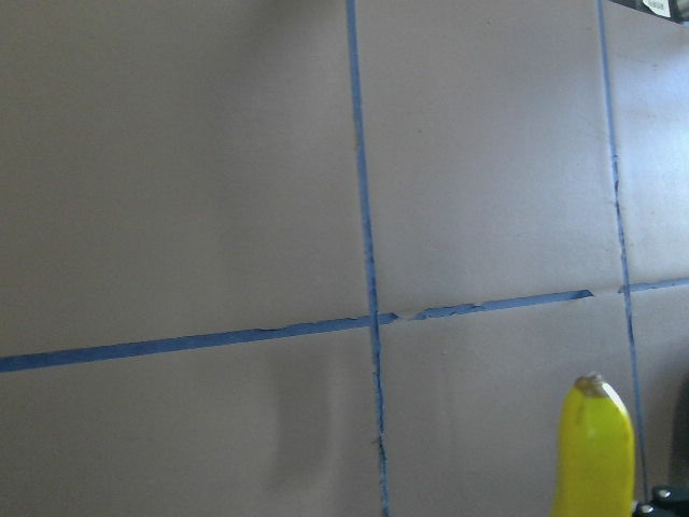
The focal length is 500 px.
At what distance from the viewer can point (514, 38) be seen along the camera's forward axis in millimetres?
598

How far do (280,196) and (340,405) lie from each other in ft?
0.628

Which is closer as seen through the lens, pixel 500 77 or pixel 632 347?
pixel 500 77

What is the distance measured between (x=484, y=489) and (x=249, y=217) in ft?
1.196

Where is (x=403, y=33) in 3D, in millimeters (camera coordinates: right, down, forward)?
(60, -235, 516)

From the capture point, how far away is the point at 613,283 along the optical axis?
64.8 cm

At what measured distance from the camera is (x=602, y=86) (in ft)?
2.214

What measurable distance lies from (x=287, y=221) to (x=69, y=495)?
257mm

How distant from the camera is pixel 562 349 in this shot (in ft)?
1.936

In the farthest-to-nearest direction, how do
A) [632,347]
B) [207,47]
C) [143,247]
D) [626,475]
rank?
[632,347] → [207,47] → [143,247] → [626,475]

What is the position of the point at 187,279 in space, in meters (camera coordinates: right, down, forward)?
(-0.122, 0.014, 0.390)

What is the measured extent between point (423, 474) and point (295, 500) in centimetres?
13.3

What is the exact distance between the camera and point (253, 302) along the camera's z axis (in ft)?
1.359

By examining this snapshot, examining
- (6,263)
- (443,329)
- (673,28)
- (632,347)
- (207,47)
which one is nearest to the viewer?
(6,263)

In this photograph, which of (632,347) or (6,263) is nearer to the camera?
(6,263)

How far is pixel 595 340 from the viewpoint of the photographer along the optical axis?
0.621 metres

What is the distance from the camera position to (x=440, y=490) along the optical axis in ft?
1.598

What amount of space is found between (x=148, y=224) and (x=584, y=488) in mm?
334

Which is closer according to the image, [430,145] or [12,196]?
[12,196]

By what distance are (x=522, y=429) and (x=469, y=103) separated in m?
0.362

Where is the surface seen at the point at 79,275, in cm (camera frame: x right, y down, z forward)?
(-18.8, 1.0, 35.4)

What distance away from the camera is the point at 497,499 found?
521 millimetres

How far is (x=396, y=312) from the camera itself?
1.579 ft
